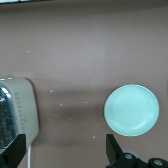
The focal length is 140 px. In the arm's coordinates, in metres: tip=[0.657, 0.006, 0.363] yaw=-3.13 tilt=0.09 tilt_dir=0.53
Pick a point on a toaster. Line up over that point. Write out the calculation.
Toaster: pixel (24, 105)
Going straight down, the gripper lands at: (80, 88)
Gap right in the picture ~ -0.174 m
Gap up in the picture ~ -0.035 m
Picture right, in the arm's axes = (cos(yaw), sin(yaw)) = (cos(-3.13), sin(-3.13)) = (-1.000, -0.012)
Picture up, in the arm's axes = (-sin(yaw), cos(yaw)) = (0.012, -1.000)
Move = gap right * picture right + gap up * picture up = -0.174 * (-1.000, -0.012) + (-0.035) * (0.012, -1.000) = (0.174, 0.037) m
Goal = tip + move = (0.657, 0.006) + (0.174, 0.037) = (0.831, 0.043) m
Length of the move = sqrt(0.174**2 + 0.037**2) = 0.178 m
Already lined up (within 0.02 m)? 0.178 >= 0.02, so no
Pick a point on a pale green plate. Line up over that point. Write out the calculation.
Pale green plate: pixel (131, 109)
Going straight down, the gripper lands at: (80, 88)
Gap right in the picture ~ 0.198 m
Gap up in the picture ~ -0.081 m
Picture right, in the arm's axes = (cos(yaw), sin(yaw)) = (cos(-3.13), sin(-3.13)) = (-1.000, -0.012)
Picture up, in the arm's axes = (-sin(yaw), cos(yaw)) = (0.012, -1.000)
Move = gap right * picture right + gap up * picture up = 0.198 * (-1.000, -0.012) + (-0.081) * (0.012, -1.000) = (-0.199, 0.079) m
Goal = tip + move = (0.657, 0.006) + (-0.199, 0.079) = (0.458, 0.085) m
Length of the move = sqrt((-0.199)**2 + 0.079**2) = 0.214 m
Already lined up (within 0.02 m)? 0.214 >= 0.02, so no
